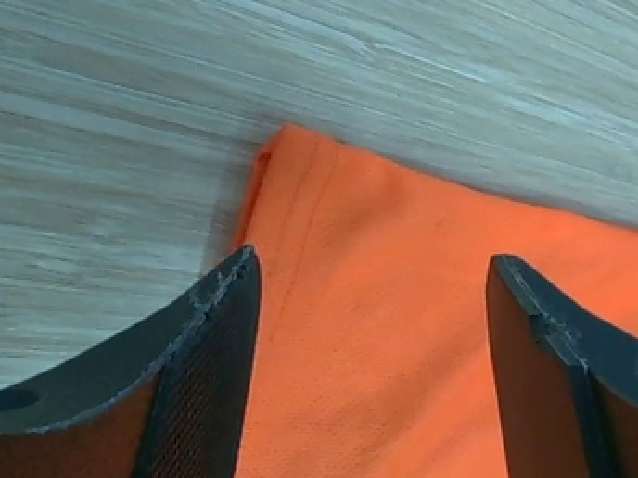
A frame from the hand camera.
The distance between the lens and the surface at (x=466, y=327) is 8.7 in.
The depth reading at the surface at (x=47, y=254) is 6.5 in.
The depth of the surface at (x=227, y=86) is 6.9 in.
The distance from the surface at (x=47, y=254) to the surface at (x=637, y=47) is 7.7 in.
